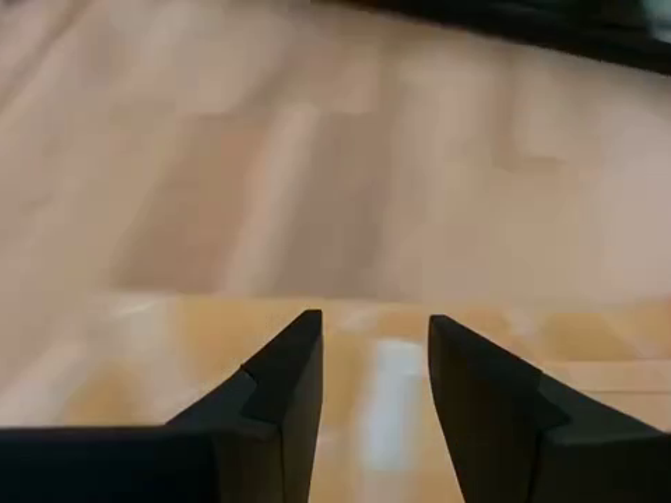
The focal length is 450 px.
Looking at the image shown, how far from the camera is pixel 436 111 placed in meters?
0.248

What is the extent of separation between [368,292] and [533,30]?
0.704 ft

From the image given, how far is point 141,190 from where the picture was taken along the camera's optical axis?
0.663ft

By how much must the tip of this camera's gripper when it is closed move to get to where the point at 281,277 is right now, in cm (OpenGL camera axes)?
(-3.3, 0.8, -7.9)

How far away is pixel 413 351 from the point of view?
179mm

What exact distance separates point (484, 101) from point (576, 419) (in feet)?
0.758

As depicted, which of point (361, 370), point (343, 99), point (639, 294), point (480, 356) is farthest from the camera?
point (343, 99)

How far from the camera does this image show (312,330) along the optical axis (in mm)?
92

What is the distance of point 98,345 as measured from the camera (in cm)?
16.6

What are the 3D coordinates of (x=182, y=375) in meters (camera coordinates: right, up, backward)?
(-0.056, -0.045, -0.164)

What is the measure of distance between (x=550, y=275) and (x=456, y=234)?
46 mm

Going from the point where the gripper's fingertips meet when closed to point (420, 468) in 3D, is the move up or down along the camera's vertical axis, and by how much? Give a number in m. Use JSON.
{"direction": "down", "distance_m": 0.058}

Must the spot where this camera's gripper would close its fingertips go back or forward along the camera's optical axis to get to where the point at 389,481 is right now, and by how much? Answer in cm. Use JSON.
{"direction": "forward", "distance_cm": 4.5}

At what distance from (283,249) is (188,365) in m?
0.061

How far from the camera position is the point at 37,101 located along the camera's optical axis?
0.724 ft

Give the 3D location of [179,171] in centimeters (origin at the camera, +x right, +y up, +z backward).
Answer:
(-7.3, 3.7, -21.0)

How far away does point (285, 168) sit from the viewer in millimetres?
217

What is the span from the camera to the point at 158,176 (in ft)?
0.677

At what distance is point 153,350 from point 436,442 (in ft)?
0.361

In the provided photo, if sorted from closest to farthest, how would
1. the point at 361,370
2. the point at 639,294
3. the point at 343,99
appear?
the point at 361,370, the point at 639,294, the point at 343,99

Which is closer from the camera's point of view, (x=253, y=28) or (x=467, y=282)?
(x=467, y=282)

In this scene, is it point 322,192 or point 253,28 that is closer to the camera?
point 322,192

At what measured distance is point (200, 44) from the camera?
0.255 metres

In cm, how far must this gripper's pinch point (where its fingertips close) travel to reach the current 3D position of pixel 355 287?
8.1

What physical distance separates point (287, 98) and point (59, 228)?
0.417ft

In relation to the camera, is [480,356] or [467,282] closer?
[480,356]

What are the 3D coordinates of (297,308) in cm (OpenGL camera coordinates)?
(-1.6, -2.3, -18.2)
